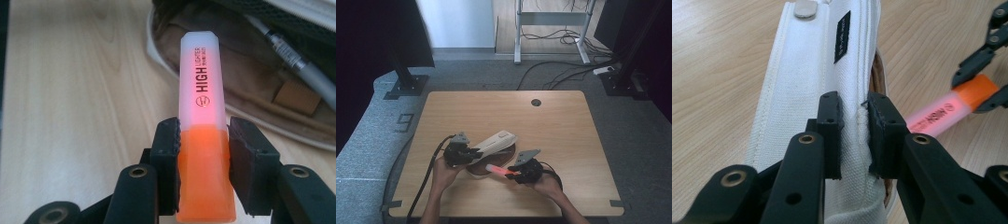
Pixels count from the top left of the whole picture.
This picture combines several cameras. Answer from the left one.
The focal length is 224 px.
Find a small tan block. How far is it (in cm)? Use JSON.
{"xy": [296, 96], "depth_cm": 15.4}
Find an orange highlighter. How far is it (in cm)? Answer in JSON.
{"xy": [202, 118], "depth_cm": 9.1}
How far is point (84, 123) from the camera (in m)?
0.170
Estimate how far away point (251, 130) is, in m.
0.084
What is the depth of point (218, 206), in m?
0.072
